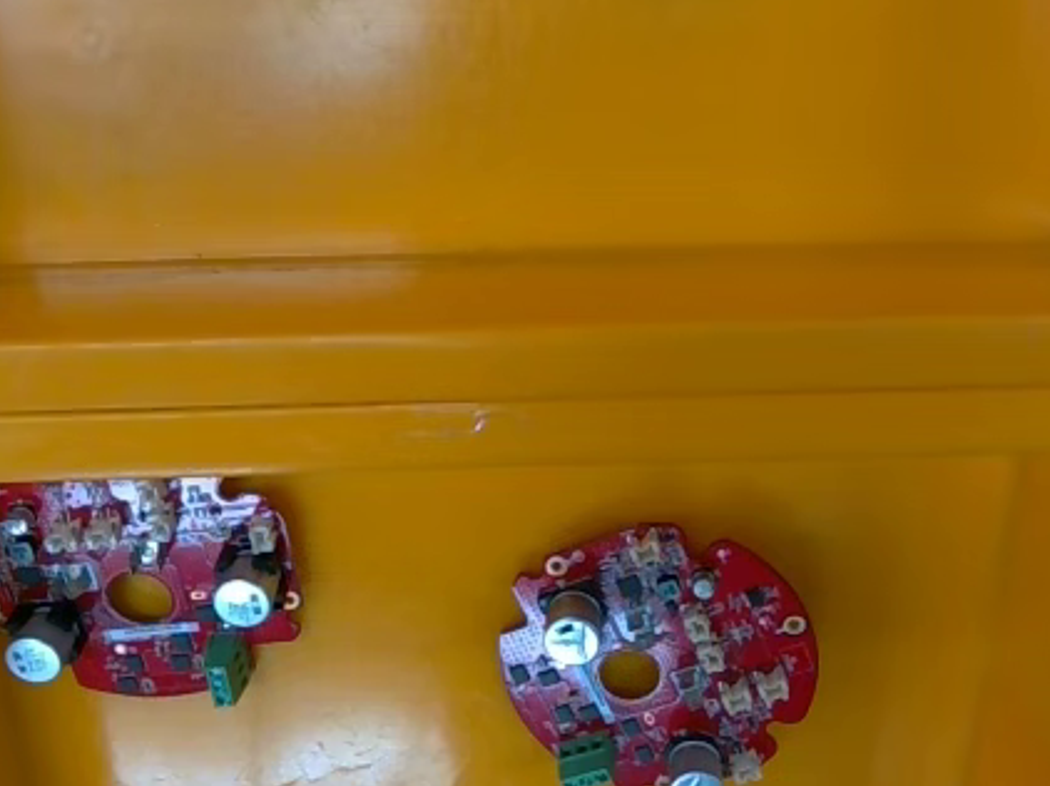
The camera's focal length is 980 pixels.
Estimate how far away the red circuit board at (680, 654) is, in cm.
28.4
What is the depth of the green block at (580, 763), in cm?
29.2
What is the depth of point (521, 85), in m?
0.242
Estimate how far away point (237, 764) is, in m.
0.307
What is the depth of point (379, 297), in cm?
22.4
